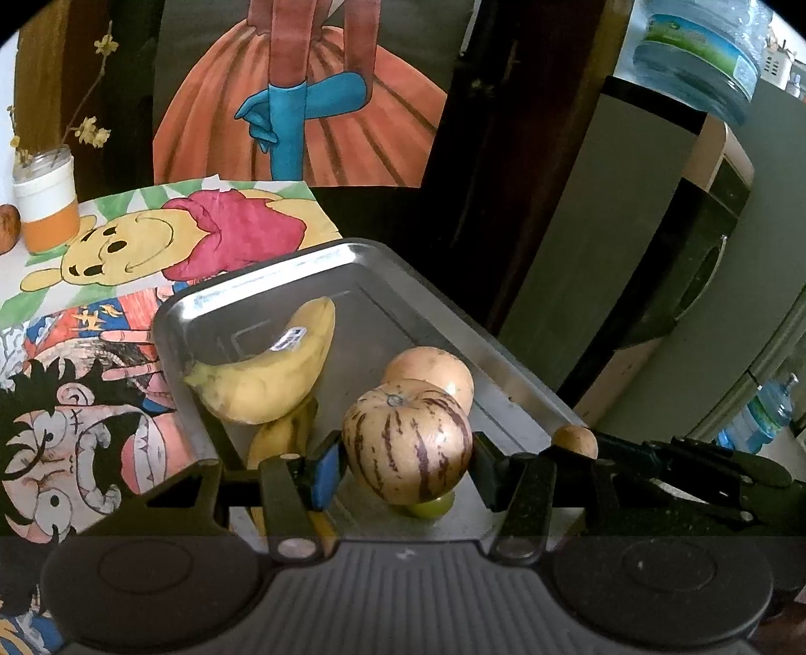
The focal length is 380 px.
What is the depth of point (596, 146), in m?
0.556
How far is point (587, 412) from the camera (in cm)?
80.9
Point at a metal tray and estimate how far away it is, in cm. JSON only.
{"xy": [230, 317], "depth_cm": 25.0}
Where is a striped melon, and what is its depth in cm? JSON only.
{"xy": [407, 437], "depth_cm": 11.8}
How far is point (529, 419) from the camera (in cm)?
23.2
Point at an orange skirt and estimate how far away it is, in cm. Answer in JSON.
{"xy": [379, 144], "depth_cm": 70.8}
